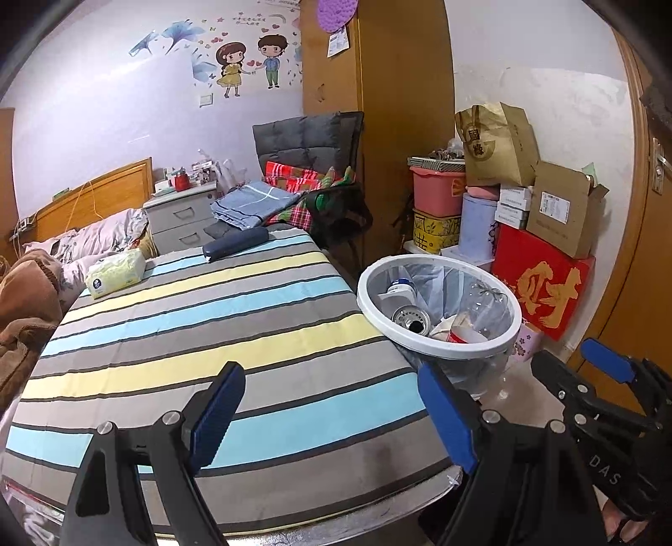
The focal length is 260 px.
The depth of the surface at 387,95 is 834 mm.
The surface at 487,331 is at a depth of 361 mm.
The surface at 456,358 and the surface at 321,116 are 883 mm apart.
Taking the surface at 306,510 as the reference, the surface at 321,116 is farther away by 631 mm.
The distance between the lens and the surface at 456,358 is 244 mm.
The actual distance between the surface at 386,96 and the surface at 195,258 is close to 975 mm.
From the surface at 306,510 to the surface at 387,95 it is 1232 mm.
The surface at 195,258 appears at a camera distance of 487 mm.
